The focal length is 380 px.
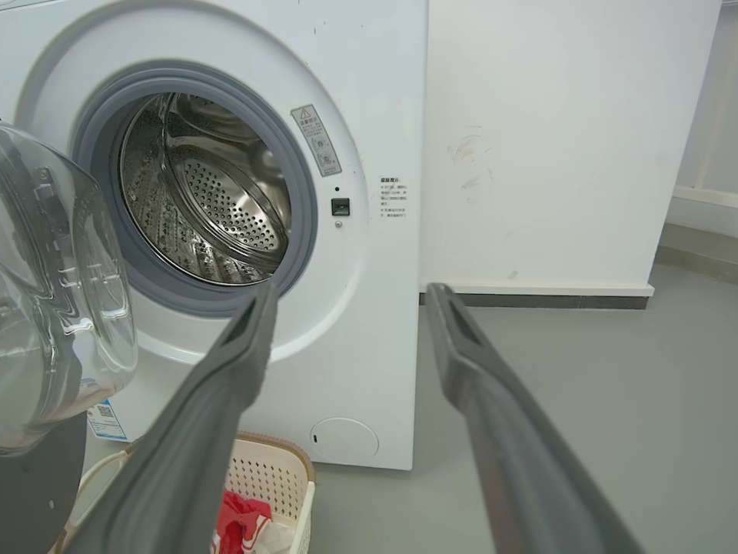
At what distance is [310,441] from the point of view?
63.4 cm

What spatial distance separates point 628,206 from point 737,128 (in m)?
0.730

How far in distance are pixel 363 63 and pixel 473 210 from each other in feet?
2.316

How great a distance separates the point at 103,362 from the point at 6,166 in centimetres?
16.5

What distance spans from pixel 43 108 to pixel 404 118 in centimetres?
45.4

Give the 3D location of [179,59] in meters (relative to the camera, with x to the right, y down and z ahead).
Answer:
(-0.211, -0.242, 0.403)

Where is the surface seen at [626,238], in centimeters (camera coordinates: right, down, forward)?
(67.6, -10.1, 103.5)

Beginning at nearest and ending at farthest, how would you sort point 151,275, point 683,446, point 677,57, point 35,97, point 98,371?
point 98,371 → point 35,97 → point 151,275 → point 683,446 → point 677,57

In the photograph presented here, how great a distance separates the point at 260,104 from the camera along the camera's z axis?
1.386 feet

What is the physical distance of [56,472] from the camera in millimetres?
267

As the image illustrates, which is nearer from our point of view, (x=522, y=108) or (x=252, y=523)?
(x=252, y=523)

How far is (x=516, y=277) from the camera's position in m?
1.095

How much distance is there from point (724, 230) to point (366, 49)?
1.685 metres

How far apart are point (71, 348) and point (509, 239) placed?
0.994m

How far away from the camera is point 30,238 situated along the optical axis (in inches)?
10.39

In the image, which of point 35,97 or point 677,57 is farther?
point 677,57

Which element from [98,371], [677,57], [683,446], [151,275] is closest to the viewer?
[98,371]

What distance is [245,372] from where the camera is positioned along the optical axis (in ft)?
0.280

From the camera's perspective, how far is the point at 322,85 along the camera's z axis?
0.394 meters

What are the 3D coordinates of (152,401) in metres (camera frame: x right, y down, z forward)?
(-0.372, 0.213, 0.627)

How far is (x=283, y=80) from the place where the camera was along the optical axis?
40.6 centimetres

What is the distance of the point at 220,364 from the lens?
3.24 inches

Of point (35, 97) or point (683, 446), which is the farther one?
point (683, 446)
